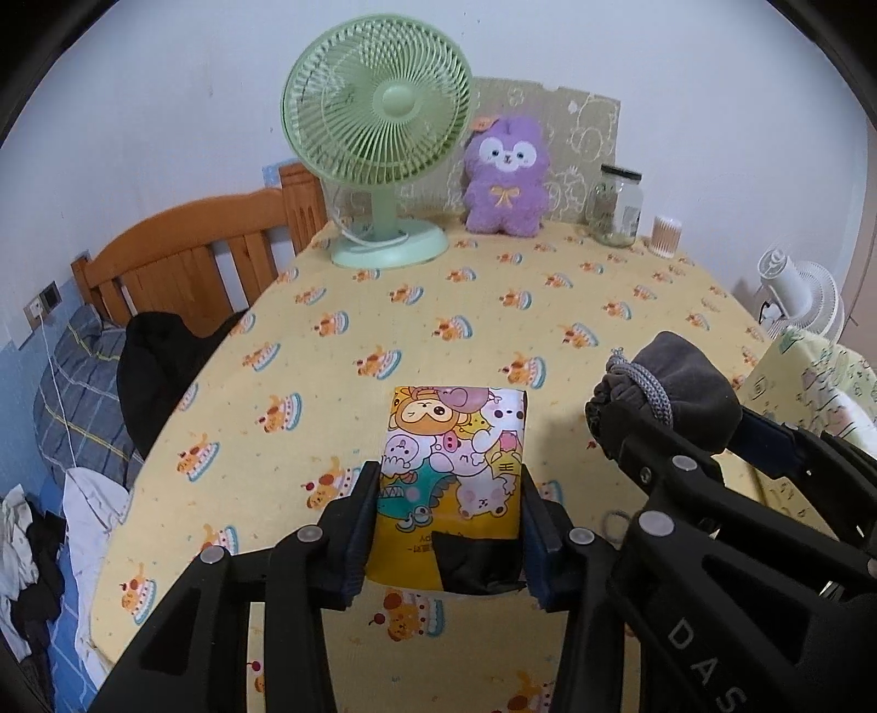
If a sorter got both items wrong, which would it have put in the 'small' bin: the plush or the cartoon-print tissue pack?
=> the plush
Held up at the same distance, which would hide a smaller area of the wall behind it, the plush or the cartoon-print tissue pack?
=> the cartoon-print tissue pack
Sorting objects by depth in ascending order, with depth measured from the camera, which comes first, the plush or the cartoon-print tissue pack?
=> the cartoon-print tissue pack
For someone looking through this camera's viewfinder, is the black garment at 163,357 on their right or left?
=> left
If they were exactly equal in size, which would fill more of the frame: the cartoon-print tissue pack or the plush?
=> the cartoon-print tissue pack
